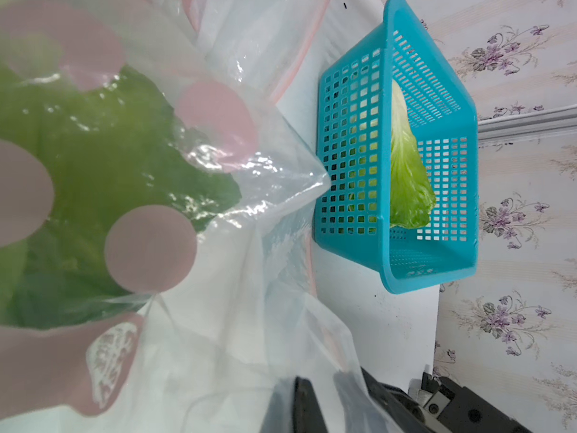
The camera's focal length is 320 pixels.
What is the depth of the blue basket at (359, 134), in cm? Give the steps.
True span ≈ 25.7 cm
Edge pixels: (393, 292), (405, 1)
Span in the image = √((405 − 393)² + (292 − 1)²) = 291 px
Distance = focal length × true span / span in the image = 320 × 25.7 / 291 = 28.3 cm
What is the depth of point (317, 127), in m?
0.373
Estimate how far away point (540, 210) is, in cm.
70.4
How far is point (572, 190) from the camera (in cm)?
67.8
